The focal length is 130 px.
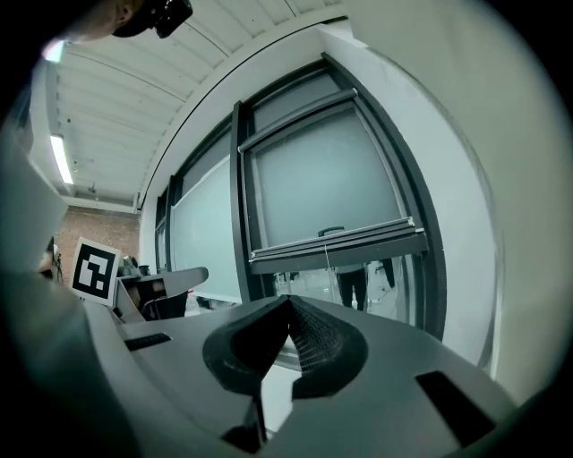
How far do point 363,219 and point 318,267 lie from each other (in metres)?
0.303

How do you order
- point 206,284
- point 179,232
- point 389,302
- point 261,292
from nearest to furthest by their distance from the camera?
point 389,302, point 261,292, point 206,284, point 179,232

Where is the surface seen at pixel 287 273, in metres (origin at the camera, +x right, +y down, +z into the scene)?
(-0.003, 0.256, 0.760)

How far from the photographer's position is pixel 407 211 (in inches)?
16.96

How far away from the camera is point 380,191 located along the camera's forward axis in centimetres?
54.3

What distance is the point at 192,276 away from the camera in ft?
0.545

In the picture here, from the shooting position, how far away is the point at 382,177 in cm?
54.1

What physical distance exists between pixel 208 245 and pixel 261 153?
90.5 cm

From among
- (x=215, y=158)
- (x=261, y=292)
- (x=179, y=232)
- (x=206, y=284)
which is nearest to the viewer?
(x=261, y=292)

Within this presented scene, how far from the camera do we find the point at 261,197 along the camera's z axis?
87.3 cm

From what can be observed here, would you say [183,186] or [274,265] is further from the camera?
[183,186]

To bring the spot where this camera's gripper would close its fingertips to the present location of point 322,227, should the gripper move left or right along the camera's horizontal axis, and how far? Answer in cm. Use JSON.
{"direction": "right", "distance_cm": 17.9}

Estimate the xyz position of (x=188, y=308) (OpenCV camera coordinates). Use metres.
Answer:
(-0.934, 0.740, 0.990)

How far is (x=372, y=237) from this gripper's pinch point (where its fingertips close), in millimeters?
523

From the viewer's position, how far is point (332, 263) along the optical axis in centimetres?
57.0

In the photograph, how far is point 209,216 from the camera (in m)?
1.138

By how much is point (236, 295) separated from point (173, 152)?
204.6cm

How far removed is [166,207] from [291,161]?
82.02 inches

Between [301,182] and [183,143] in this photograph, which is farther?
[183,143]

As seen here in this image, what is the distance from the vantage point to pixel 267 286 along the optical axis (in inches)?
31.79

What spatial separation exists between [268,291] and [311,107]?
3.778ft

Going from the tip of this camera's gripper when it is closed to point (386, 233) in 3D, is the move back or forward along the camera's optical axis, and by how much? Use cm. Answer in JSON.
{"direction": "forward", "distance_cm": 36.3}

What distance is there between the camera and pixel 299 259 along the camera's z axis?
0.646 metres

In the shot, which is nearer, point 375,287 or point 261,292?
point 375,287

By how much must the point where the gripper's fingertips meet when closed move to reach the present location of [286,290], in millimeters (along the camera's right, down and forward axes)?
(-7, 318, 671)

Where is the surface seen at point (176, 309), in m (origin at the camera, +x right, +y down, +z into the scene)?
(-0.148, 0.106, 0.134)
